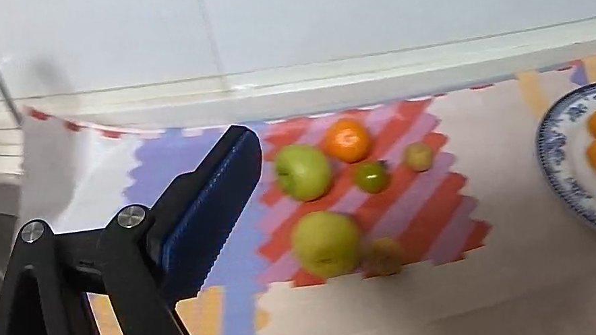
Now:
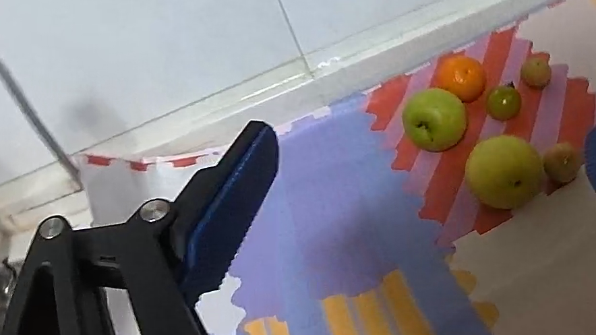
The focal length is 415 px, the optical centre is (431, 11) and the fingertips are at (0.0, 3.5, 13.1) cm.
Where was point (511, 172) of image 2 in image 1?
[322, 250]
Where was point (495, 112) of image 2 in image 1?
[361, 183]
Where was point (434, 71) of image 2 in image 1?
[335, 122]
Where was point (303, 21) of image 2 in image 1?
[227, 46]
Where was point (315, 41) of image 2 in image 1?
[235, 65]
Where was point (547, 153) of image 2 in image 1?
[367, 244]
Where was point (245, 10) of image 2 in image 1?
[177, 24]
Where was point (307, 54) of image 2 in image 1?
[226, 74]
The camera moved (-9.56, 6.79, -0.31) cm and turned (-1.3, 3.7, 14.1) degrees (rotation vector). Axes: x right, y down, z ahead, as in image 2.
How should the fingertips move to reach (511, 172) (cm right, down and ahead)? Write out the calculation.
Same point in image 1: (322, 250)
Lens distortion: too large to triangulate
Depth ~ 23.7 cm
Right of the camera ~ 4.9 cm
Down from the camera ~ 9.8 cm
Offset = (right, down, depth) - fingertips = (4.9, 9.8, 23.7) - (0.0, 3.5, 13.1) = (4.9, 6.3, 10.6) cm
If I closed now, would that point be between the fingertips? no
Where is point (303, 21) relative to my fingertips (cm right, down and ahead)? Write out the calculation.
Same point in image 1: (227, 46)
Lens distortion: too large to triangulate
Depth ~ 36.2 cm
Right of the camera ~ -11.5 cm
Down from the camera ~ 0.9 cm
Offset = (right, down, depth) - fingertips = (-11.5, 0.9, 36.2) - (0.0, 3.5, 13.1) = (-11.5, -2.6, 23.1) cm
If I closed now, would that point be between the fingertips? no
